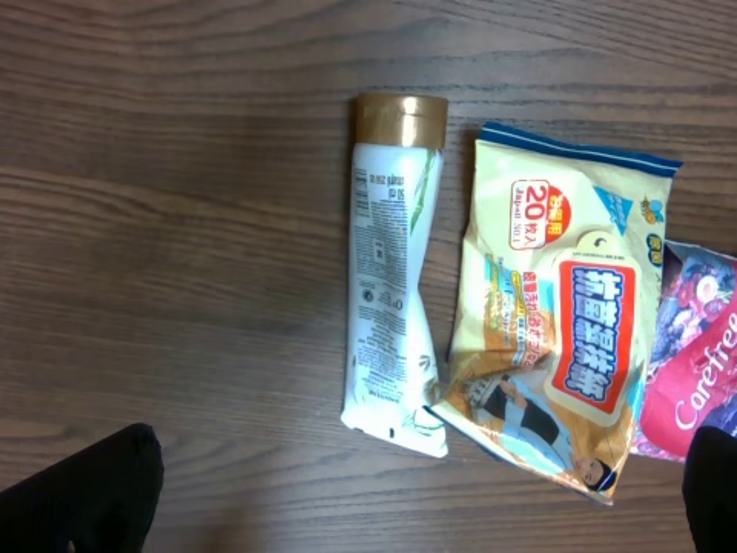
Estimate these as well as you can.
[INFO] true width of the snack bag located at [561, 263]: 11 cm
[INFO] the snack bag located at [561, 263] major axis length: 18 cm
